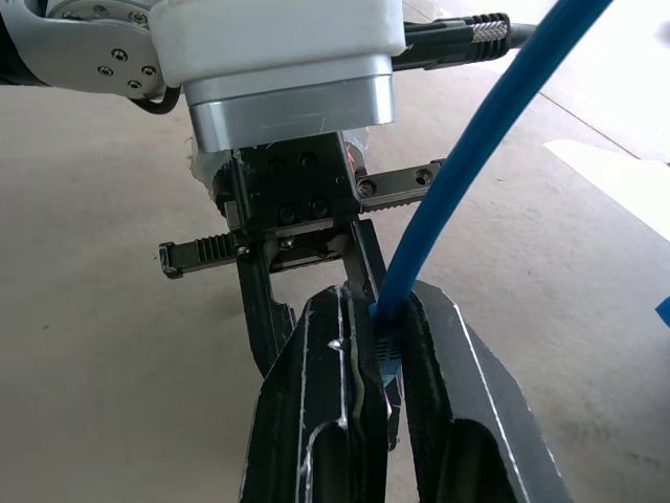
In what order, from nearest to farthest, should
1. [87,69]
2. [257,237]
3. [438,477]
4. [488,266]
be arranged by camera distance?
1. [438,477]
2. [257,237]
3. [87,69]
4. [488,266]

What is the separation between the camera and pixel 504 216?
0.23 m

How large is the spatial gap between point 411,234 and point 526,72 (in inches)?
1.14

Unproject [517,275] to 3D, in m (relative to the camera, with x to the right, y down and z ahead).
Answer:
(0.093, 0.012, 0.204)

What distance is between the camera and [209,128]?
3.43 inches

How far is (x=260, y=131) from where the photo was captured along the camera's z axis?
0.291 feet

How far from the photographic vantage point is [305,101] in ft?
0.28

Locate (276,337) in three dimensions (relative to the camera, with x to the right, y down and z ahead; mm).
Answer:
(-16, 27, 128)

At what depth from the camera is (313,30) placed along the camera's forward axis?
3.13 inches

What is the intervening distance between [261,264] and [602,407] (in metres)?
0.14

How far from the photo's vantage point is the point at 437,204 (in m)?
0.07

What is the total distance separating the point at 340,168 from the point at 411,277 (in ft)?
0.22

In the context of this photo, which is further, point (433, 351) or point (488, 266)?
point (488, 266)

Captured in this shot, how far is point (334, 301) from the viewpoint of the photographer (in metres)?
0.08

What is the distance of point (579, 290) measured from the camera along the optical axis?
0.20 m

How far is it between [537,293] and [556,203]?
72 mm

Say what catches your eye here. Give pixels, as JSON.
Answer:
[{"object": "blue cable", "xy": [471, 157]}]

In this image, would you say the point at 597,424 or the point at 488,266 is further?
the point at 488,266
